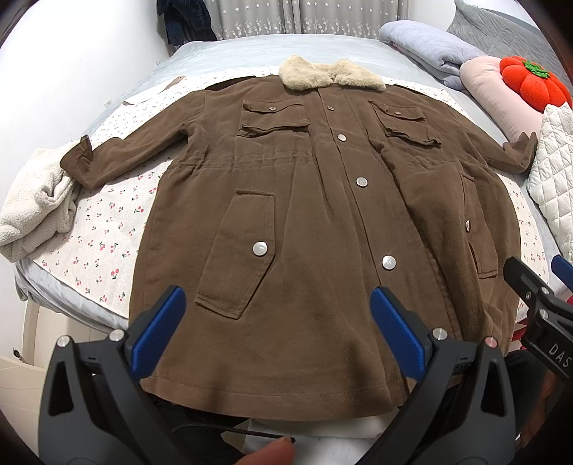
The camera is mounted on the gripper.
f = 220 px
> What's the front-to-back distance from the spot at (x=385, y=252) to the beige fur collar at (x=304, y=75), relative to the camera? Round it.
~0.17 m
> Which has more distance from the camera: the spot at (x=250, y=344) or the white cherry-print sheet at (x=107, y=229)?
the white cherry-print sheet at (x=107, y=229)
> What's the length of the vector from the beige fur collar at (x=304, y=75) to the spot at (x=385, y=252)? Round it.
~0.39 m
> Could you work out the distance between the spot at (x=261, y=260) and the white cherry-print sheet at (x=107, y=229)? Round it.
~0.26 m
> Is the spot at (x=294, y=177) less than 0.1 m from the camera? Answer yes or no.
no
